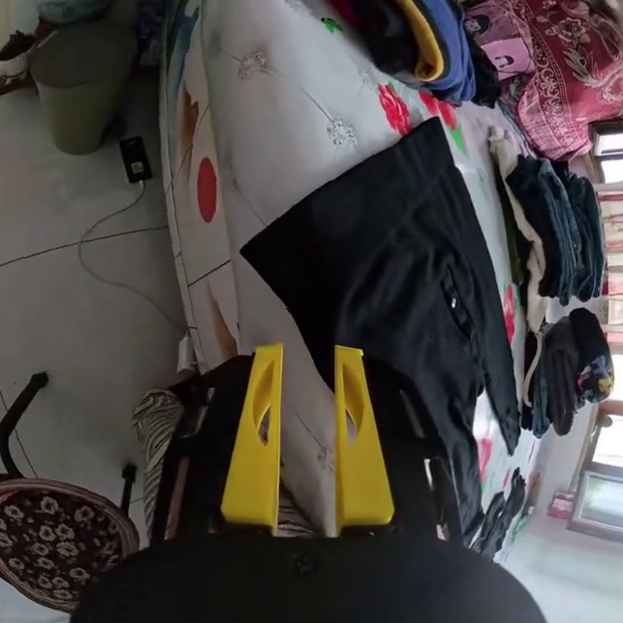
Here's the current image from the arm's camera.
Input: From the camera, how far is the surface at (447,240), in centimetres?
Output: 36.1 centimetres
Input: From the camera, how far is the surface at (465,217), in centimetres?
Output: 42.6 centimetres
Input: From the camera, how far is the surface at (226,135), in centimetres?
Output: 27.3 centimetres
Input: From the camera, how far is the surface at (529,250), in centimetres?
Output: 63.7 centimetres
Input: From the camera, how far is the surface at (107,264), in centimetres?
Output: 80.4 centimetres
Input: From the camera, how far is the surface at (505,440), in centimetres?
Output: 68.9 centimetres
